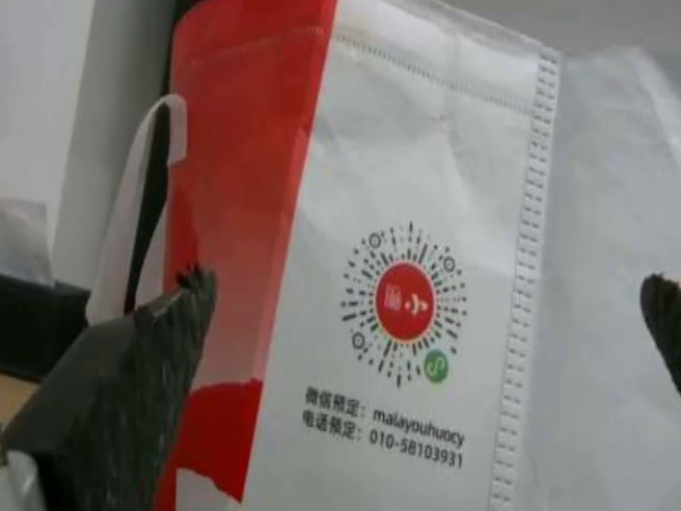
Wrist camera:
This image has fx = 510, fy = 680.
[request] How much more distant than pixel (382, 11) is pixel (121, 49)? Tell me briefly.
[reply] My estimate is 74.9 centimeters.
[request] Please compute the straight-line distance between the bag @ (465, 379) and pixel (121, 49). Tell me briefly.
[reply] They're about 93.5 centimeters apart.
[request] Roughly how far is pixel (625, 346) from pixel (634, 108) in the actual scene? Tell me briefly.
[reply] The distance is about 7.2 centimeters.
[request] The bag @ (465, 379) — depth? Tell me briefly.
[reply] Looks like 18.5 centimeters.
